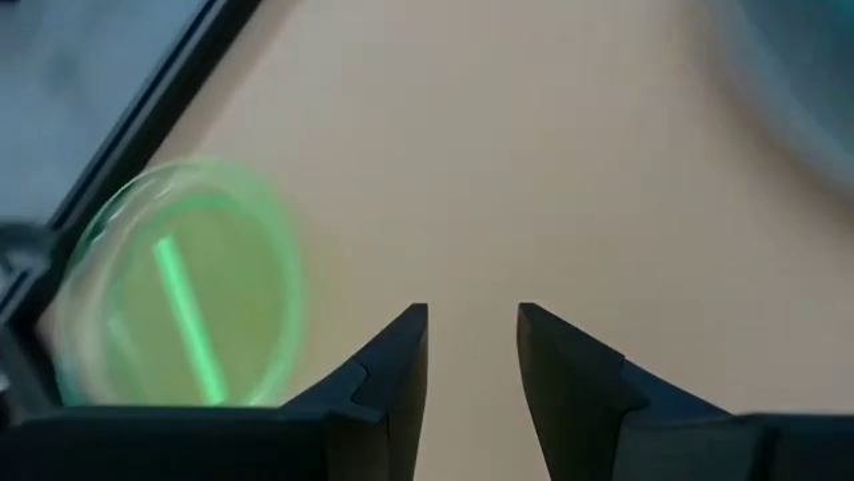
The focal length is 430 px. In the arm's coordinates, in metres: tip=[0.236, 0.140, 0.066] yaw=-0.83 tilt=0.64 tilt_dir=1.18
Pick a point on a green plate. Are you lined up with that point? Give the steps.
Green plate: at (180, 301)
Spot straight below the gripper: (509, 328)
Gap right in the image: about -0.171 m
Gap up in the image: about 0.016 m
Image right, in the arm's axes = (cos(yaw), sin(yaw)) = (cos(-0.83), sin(-0.83)) = (0.675, -0.738)
Image up, in the arm's axes = (-sin(yaw), cos(yaw)) = (0.738, 0.675)
Move = gap right * image right + gap up * image up = -0.171 * (0.675, -0.738) + 0.016 * (0.738, 0.675) = (-0.104, 0.137) m
Target = tip + move = (0.236, 0.140) + (-0.104, 0.137) = (0.132, 0.277) m
Length of the move = sqrt((-0.104)^2 + 0.137^2) = 0.172 m
Lined up (within 0.02 m)? 0.172 >= 0.02, so no
